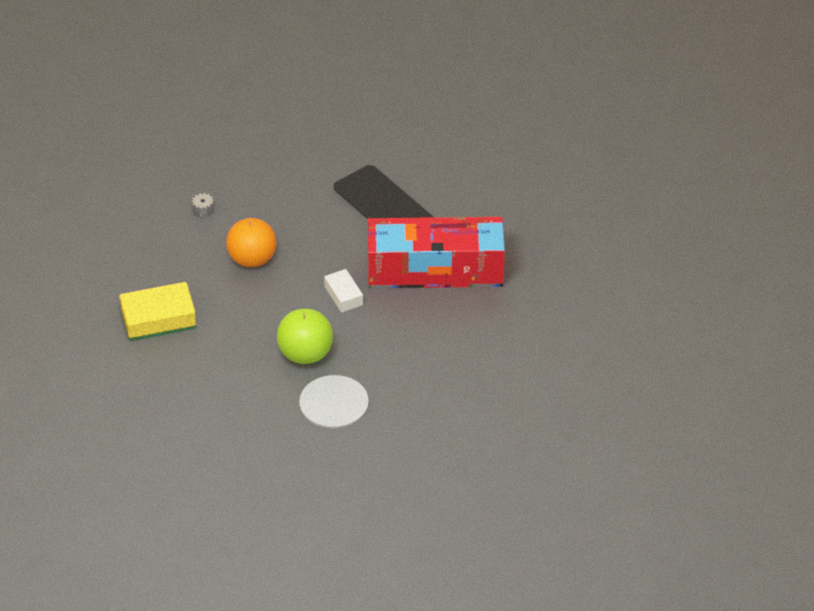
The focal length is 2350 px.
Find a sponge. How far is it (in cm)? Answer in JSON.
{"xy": [158, 311], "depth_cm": 332.7}
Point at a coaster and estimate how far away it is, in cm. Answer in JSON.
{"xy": [333, 401], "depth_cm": 325.2}
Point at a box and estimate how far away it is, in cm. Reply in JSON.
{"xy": [436, 252], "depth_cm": 336.0}
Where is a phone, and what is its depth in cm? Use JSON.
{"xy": [377, 195], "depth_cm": 353.6}
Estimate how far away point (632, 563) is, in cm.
306.3
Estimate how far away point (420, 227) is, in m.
3.393
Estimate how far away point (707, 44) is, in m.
3.799
